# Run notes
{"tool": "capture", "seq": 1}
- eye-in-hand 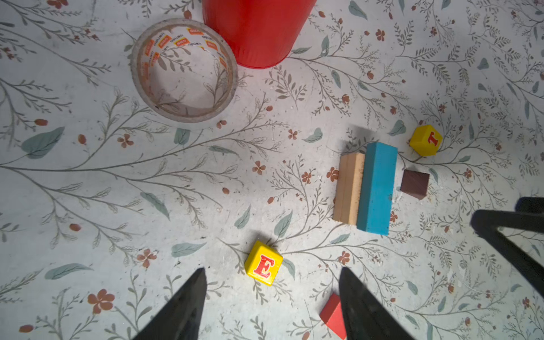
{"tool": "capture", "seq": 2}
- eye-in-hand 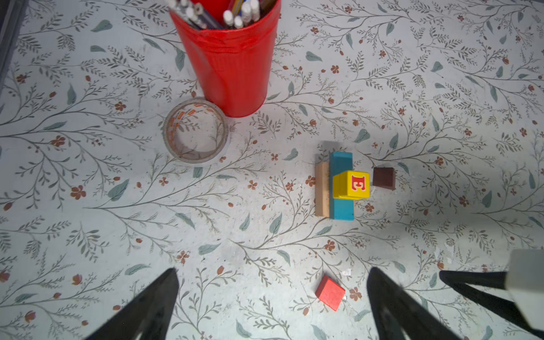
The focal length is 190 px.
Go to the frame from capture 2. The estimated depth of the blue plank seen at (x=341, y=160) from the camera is 27.3 cm.
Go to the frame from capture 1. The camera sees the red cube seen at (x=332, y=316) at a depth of 21.0 cm.
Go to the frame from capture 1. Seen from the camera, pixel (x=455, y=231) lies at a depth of 28.8 cm.
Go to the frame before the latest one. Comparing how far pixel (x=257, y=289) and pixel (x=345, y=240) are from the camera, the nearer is pixel (x=257, y=289).
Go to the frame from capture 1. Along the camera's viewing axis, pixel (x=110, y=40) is 17.9 cm out.
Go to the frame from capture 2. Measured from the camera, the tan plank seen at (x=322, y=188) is 28.0 cm away.
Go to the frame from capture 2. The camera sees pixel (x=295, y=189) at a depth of 30.2 cm.
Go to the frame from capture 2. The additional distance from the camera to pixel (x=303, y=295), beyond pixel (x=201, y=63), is 7.1 cm.
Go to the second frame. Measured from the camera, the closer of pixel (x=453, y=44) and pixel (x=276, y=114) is pixel (x=276, y=114).
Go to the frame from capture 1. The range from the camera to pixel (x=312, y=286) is 22.2 cm.
